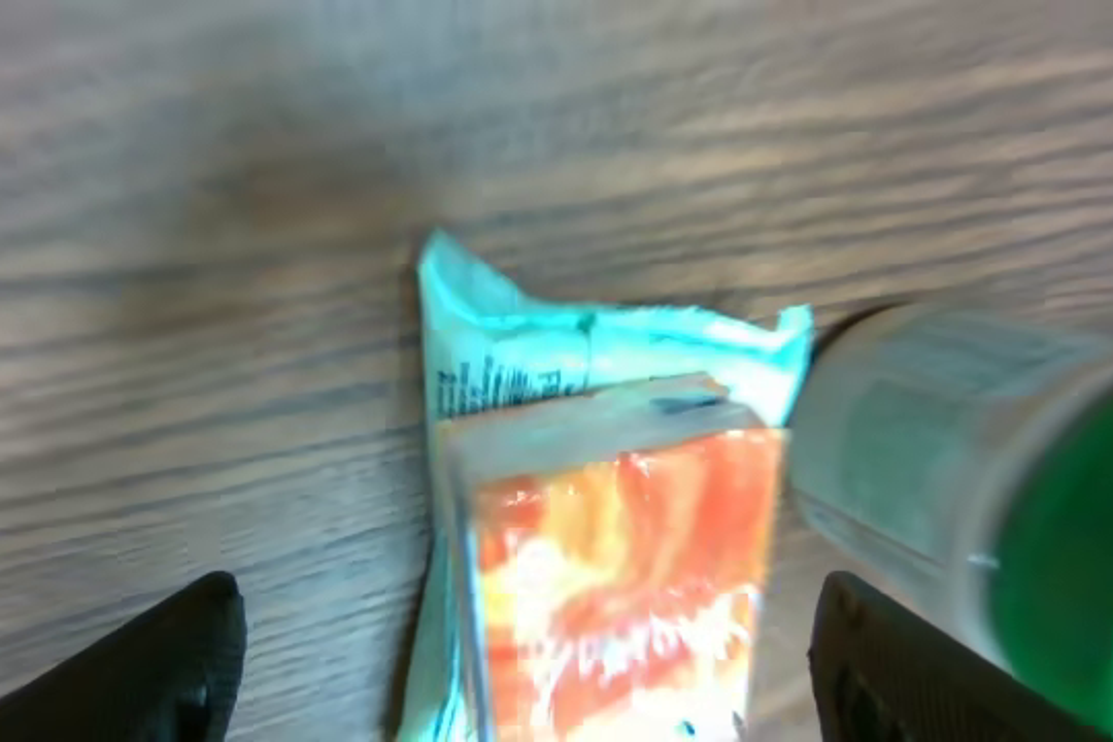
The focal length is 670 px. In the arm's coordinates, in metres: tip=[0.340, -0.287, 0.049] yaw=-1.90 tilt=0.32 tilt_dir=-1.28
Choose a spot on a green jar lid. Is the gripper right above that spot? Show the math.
Green jar lid: pixel (1083, 580)
Going straight down, the gripper lands at: (503, 589)
Gap right in the image ≈ 0.090 m
Gap up in the image ≈ 0.000 m
Image right, in the arm's axes = (cos(yaw), sin(yaw)) = (cos(-1.90), sin(-1.90)) = (-0.323, -0.946)
Image up, in the arm's axes = (-sin(yaw), cos(yaw)) = (0.946, -0.323)
Move = gap right × image right + gap up × image up = 0.090 × (-0.323, -0.946) + 0.000 × (0.946, -0.323) = (-0.029, -0.085) m
Target = tip + move = (0.340, -0.287) + (-0.029, -0.085) = (0.311, -0.372) m
Distance to move = √((-0.029)² + (-0.085)²) = 0.090 m
Lined up (within 0.02 m)? 0.090 ≥ 0.02, so no
